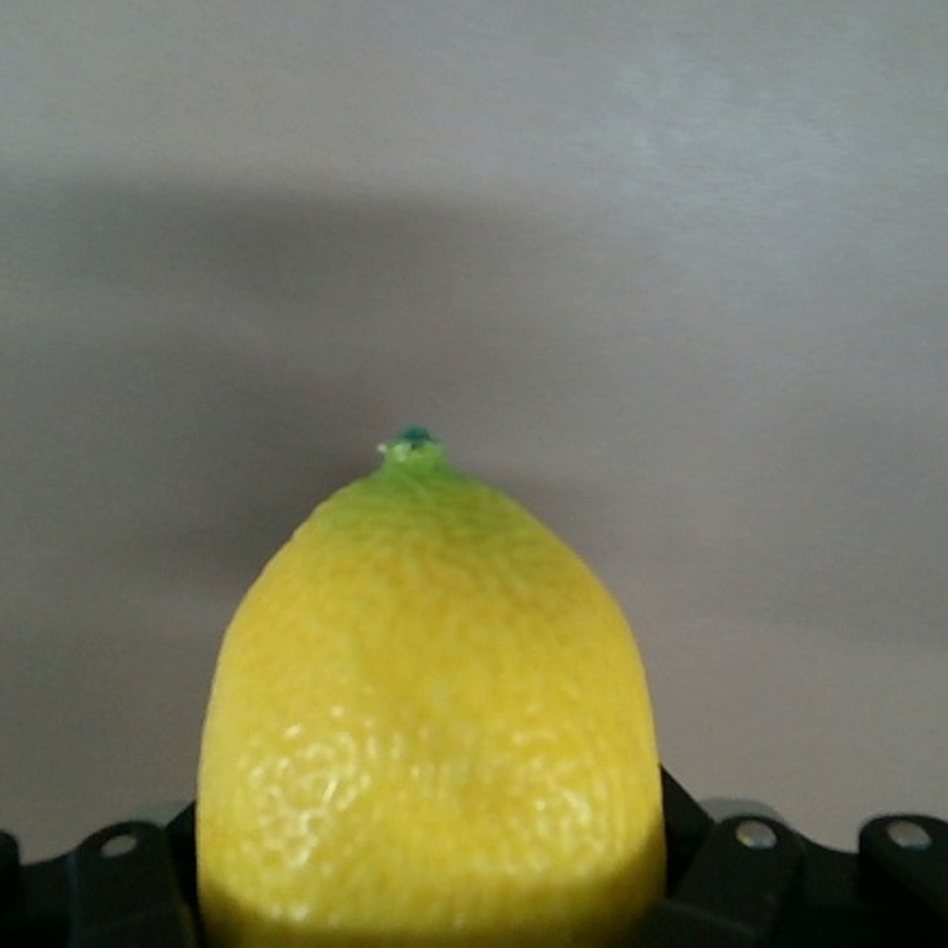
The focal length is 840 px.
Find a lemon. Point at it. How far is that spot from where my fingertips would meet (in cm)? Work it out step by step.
Where the fingertips would meet: at (457, 737), depth ≈ 16.4 cm
Lemon: at (432, 774), depth ≈ 9.1 cm
Forward = object depth − fingertip depth = 9.1 − 16.4 = -7.3 cm
Right of the fingertips ≈ 0.2 cm
Down from the fingertips ≈ -2.2 cm
Straight-line distance = √(forward² + right² + down²) = √((-7.3)² + 0.2² + (-2.2)²) = 7.6 cm
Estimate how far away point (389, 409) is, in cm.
27.8
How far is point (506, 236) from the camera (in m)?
0.262
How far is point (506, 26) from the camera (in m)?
0.246
